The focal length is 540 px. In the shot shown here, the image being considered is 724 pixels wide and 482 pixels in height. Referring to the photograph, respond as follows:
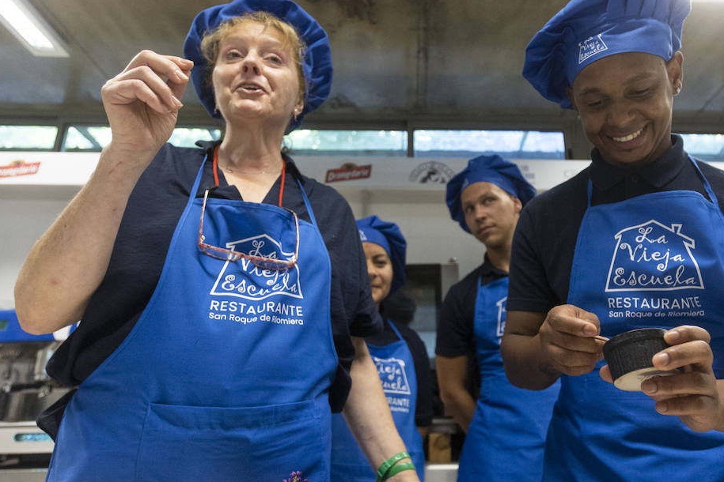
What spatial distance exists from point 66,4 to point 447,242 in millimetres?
3196

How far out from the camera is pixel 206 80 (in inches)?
64.9

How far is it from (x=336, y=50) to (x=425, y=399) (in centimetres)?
274

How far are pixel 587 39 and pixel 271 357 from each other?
0.99 meters

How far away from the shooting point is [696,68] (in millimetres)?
4170

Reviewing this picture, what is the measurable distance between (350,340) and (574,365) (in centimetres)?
53

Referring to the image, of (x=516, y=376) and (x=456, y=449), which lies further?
(x=456, y=449)

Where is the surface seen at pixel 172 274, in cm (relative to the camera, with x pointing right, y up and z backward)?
(-36, -7, -110)

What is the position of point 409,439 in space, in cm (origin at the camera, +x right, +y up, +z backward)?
(24, -100, -264)

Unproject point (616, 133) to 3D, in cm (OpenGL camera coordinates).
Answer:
(60, 25, -122)

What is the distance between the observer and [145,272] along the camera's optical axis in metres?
1.12

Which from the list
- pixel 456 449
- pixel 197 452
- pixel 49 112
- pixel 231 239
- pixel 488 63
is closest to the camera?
pixel 197 452

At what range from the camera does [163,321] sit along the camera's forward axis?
3.47ft

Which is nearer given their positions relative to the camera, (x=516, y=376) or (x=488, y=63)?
(x=516, y=376)

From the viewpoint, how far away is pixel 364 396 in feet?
4.37

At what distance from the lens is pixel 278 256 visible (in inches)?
47.1

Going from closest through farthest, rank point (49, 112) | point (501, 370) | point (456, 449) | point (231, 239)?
point (231, 239)
point (501, 370)
point (456, 449)
point (49, 112)

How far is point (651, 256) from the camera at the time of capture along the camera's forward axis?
1.10 meters

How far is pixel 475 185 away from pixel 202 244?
1995 millimetres

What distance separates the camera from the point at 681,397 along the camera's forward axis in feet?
2.74

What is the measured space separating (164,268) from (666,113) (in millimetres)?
1138

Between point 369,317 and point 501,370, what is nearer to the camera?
point 369,317

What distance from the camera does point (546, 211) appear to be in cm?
135
